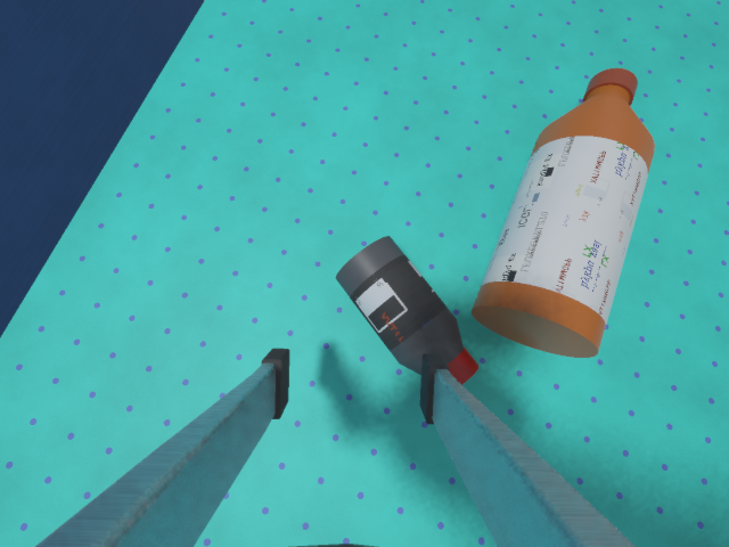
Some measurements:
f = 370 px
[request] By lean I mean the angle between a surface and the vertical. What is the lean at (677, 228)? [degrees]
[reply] 90 deg
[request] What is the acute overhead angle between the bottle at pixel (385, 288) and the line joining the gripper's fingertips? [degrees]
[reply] 51 deg
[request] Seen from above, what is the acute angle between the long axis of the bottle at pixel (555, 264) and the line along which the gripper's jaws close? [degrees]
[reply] 67 deg
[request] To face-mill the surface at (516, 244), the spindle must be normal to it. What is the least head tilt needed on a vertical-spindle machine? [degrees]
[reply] 59 deg
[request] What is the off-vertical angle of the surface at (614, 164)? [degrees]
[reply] 89 deg
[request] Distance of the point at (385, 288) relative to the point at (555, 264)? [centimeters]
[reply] 9 cm
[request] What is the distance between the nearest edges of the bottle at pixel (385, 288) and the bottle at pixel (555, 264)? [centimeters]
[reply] 1 cm
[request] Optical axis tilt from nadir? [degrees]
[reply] 15 deg
